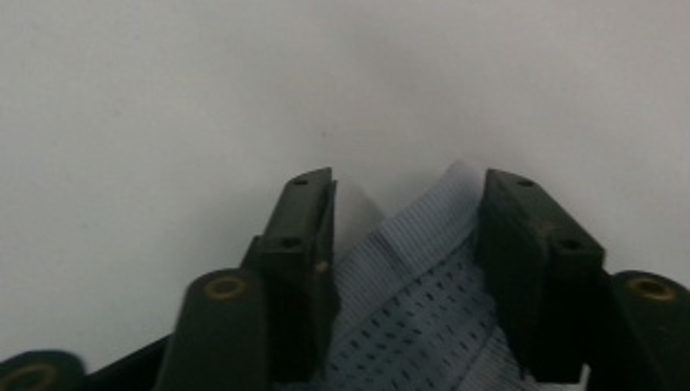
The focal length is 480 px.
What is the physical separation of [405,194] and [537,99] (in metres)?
0.053

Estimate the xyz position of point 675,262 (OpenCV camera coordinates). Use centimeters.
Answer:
(8.0, 1.6, 11.3)

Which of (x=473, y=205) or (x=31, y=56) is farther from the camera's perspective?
(x=31, y=56)

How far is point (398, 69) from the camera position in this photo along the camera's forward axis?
12.7 cm

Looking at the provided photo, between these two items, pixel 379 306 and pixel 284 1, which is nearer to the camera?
pixel 379 306

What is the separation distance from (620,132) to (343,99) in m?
0.074

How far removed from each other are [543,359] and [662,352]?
0.070 ft

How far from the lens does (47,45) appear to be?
0.124 meters

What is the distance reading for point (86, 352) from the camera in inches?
3.99

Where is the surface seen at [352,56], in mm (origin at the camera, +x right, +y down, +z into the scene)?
(2, -38, 127)

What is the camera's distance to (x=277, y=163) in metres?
0.117

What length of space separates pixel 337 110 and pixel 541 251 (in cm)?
6.7

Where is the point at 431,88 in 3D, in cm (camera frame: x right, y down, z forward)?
(2.3, -2.8, 12.5)

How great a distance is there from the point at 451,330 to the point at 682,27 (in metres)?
0.118

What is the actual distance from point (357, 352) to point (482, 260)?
0.030m

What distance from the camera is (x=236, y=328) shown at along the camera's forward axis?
0.061 m

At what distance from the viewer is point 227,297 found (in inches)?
2.61

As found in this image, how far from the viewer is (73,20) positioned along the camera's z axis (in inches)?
5.00

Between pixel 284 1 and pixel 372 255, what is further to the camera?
pixel 284 1

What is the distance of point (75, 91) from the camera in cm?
12.1

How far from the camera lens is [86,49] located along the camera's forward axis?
12.5 centimetres
